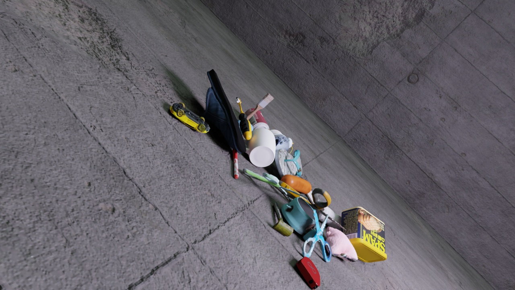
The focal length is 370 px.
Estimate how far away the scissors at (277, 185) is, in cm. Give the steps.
Opposite edges: (244, 168), (305, 198)
Physical span across the line of sight ≈ 16.2 cm
Span in the image = sqrt((305 - 244)^2 + (198 - 168)^2) = 68 px
Distance = focal length * physical span / span in the image = 370 * 16.2 / 68 = 88.1 cm
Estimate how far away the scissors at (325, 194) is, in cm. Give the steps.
Opposite edges: (278, 187), (345, 230)
Physical span across the line of sight ≈ 20.0 cm
Span in the image = sqrt((345 - 278)^2 + (230 - 187)^2) = 80 px
Distance = focal length * physical span / span in the image = 370 * 20.0 / 80 = 92.5 cm
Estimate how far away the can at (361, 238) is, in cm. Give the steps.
Opposite edges: (363, 207), (363, 261)
Physical span across the line of sight ≈ 14.8 cm
Span in the image = 261 - 207 = 54 px
Distance = focal length * physical span / span in the image = 370 * 14.8 / 54 = 101.4 cm
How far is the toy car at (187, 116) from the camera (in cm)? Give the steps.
Opposite edges: (171, 105), (208, 131)
Physical span across the line of sight ≈ 10.7 cm
Span in the image = sqrt((208 - 171)^2 + (131 - 105)^2) = 45 px
Distance = focal length * physical span / span in the image = 370 * 10.7 / 45 = 88.0 cm
